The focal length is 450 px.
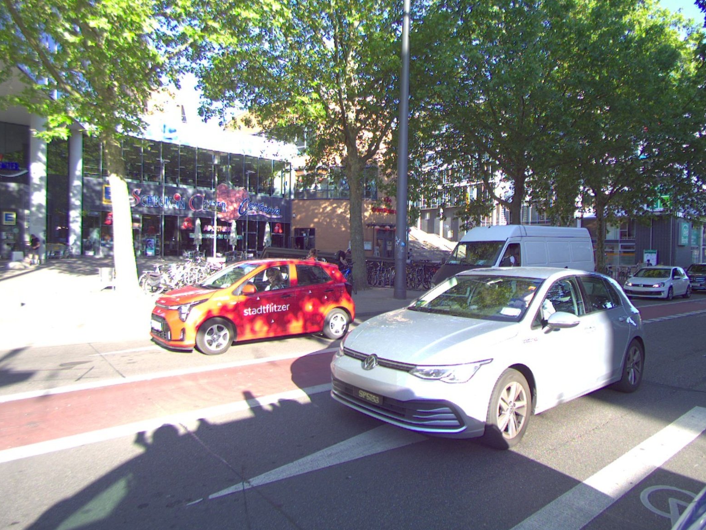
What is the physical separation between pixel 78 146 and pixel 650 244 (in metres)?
59.3

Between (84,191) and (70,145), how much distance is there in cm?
342

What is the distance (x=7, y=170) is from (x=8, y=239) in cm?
698

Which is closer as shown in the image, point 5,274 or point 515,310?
point 515,310

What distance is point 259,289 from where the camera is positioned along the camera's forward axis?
7.51m

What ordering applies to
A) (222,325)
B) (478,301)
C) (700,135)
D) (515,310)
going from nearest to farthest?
(515,310)
(478,301)
(222,325)
(700,135)

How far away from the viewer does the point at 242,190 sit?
142 ft

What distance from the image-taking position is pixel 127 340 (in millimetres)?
8086

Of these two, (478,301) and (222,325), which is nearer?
(478,301)

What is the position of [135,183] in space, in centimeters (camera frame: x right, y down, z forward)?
(-1804, -648, 3773)

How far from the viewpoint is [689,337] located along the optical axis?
897 cm

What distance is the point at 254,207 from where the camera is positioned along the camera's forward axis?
44.1 m

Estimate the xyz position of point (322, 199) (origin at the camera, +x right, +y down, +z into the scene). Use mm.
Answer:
(-3060, -6268, 45202)

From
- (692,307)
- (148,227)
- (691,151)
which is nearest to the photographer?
(692,307)

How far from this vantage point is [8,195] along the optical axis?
28.8 meters

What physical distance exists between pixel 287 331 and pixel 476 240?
6716mm

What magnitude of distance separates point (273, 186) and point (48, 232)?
2071 cm

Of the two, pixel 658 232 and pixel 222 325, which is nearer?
pixel 222 325

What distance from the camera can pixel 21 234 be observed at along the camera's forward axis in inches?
1143

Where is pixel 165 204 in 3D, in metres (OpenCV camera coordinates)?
(-16.16, -4.99, 39.21)

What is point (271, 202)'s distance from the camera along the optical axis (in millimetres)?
45181

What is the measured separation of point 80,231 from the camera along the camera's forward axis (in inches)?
1392

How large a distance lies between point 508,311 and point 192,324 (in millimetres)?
4738
